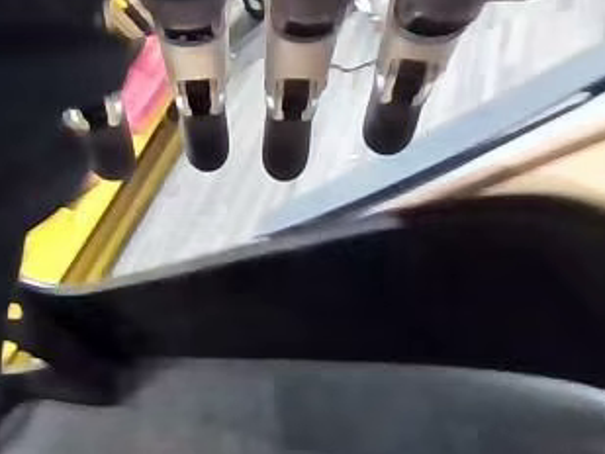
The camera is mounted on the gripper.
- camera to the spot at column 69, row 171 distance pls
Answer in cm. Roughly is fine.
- 6 cm
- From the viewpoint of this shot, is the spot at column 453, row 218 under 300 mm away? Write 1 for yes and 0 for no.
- 1
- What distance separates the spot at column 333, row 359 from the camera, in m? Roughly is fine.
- 0.17 m
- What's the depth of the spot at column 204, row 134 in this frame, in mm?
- 166 mm
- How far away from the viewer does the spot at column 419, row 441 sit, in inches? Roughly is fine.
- 6 in
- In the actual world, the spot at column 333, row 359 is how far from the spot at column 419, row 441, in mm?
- 36 mm
